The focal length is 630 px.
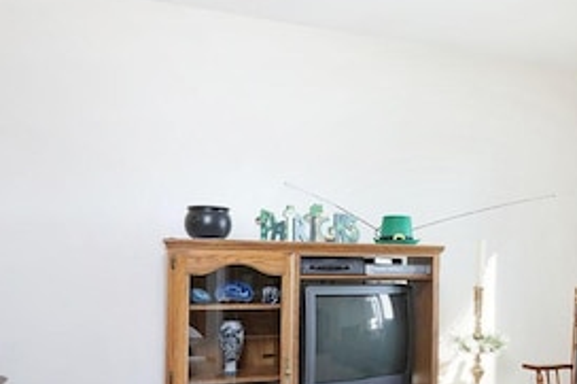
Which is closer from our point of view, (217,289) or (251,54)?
(217,289)

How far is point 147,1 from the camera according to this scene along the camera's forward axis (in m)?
3.87

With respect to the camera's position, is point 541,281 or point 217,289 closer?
point 217,289

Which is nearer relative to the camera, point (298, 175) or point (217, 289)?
point (217, 289)

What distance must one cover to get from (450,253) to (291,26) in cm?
176

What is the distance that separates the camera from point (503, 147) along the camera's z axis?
4314 millimetres

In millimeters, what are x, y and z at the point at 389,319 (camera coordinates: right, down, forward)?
(575, 723, 3482)

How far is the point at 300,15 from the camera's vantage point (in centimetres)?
396

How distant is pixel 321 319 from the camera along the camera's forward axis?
336 centimetres

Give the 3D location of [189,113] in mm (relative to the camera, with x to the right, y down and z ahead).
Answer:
(-512, -428, 3870)

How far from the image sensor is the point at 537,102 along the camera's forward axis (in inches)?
173

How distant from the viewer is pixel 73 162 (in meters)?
3.73

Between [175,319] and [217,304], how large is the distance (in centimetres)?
22

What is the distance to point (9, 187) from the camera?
3667 mm

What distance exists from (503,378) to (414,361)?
3.22 ft

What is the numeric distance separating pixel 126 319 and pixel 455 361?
2.06 meters

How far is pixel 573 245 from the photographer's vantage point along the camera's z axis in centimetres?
433

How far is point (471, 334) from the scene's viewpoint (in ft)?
13.4

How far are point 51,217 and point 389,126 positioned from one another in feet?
6.56

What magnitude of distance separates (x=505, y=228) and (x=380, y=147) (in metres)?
1.08

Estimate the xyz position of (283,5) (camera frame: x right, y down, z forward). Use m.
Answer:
(0.01, -1.07, 3.88)
